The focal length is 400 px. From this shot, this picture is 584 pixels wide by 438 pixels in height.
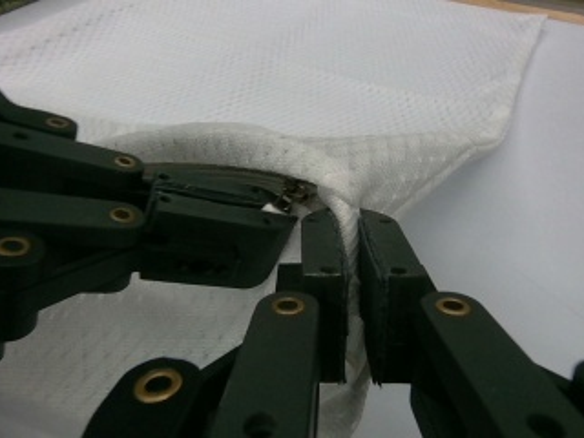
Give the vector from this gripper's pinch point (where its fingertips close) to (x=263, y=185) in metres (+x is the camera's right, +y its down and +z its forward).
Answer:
(-0.022, -0.016, 0.001)

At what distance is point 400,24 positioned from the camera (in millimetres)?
368

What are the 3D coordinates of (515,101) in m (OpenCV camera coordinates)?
(0.163, -0.086, 0.280)

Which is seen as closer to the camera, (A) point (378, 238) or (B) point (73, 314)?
(A) point (378, 238)

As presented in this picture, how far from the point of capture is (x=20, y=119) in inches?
4.67

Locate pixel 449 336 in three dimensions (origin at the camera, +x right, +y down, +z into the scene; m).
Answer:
(0.024, 0.018, 0.060)

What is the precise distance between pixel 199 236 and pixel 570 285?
17.6 centimetres

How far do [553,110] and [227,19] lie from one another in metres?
0.29

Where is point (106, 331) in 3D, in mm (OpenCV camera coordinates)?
(-75, 46, 165)

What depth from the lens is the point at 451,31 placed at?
358mm

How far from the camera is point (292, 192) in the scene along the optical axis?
11.7cm

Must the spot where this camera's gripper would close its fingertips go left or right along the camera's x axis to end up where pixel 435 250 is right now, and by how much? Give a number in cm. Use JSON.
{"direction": "right", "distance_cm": 5.6}

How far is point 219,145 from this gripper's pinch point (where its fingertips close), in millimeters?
49

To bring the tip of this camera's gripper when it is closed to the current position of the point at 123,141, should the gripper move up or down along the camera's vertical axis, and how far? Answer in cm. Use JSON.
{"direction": "up", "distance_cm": 3.8}

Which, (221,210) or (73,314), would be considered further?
(73,314)

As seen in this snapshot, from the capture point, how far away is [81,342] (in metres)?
0.16

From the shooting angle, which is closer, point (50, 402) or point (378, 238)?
point (378, 238)

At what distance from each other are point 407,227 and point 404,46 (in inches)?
8.22

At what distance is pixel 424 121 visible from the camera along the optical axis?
263 mm

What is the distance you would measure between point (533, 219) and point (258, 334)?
0.645 ft

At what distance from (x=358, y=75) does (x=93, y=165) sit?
241 millimetres

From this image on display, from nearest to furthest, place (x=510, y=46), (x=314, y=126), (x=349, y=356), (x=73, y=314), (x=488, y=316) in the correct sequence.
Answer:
1. (x=488, y=316)
2. (x=349, y=356)
3. (x=73, y=314)
4. (x=314, y=126)
5. (x=510, y=46)

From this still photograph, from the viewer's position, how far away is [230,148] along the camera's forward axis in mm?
124

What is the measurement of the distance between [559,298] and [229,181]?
0.16 metres

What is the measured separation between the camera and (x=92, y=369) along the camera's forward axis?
0.15 m

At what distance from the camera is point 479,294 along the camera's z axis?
17.4 cm

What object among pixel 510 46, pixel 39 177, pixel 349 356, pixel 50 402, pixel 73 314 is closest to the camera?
pixel 349 356
